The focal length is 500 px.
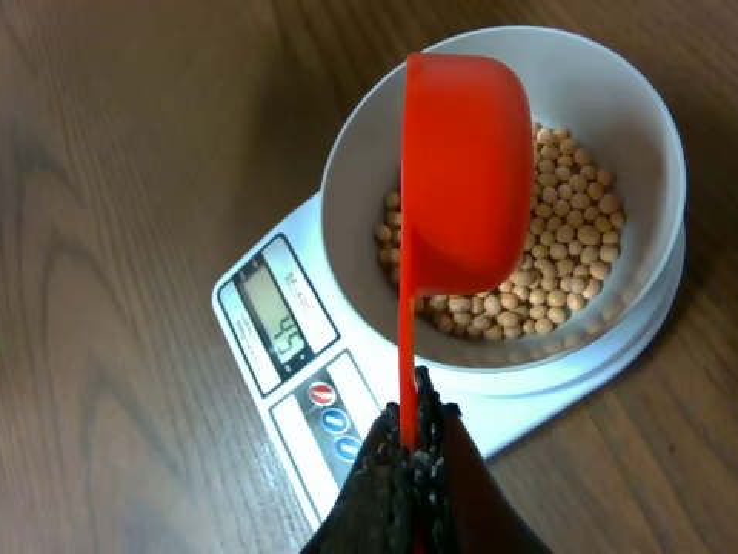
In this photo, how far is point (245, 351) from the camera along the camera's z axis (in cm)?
26.7

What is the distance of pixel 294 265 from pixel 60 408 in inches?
7.82

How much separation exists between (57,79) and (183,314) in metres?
0.248

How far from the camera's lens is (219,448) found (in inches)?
11.00

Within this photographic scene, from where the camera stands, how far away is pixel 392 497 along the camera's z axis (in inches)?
2.71

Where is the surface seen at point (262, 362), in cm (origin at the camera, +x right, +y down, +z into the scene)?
(-5.4, 4.4, 26.1)

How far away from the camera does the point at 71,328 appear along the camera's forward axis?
0.345m

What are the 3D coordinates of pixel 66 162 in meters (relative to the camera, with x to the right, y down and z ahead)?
(-0.224, -0.085, 0.384)

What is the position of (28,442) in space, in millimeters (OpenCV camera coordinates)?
(-221, 108, 339)

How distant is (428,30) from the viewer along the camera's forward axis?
0.926 feet

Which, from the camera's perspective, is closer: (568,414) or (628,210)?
(628,210)

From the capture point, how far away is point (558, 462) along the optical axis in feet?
0.689

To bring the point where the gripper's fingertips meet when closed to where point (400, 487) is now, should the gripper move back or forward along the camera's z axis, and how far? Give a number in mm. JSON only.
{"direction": "back", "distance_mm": 24}

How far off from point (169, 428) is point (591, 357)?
236mm

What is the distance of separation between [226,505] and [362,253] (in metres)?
0.167

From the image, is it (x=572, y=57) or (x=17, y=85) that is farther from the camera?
(x=17, y=85)

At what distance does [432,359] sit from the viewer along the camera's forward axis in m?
0.156

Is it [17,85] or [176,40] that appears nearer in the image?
[176,40]

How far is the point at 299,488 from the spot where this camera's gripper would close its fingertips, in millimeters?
163

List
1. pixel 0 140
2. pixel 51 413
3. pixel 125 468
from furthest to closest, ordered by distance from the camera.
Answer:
pixel 0 140, pixel 51 413, pixel 125 468

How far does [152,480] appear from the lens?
29.3 centimetres

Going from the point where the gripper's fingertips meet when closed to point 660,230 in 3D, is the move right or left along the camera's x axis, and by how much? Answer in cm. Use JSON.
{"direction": "right", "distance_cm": 8.2}

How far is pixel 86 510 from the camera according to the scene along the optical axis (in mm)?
307

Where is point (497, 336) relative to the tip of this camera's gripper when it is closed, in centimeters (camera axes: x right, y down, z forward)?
(4.2, -1.2, 9.0)

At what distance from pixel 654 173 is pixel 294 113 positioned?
0.218 meters

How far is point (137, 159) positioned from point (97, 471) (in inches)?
8.01

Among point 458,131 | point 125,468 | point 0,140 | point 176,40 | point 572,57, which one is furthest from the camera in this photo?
point 0,140
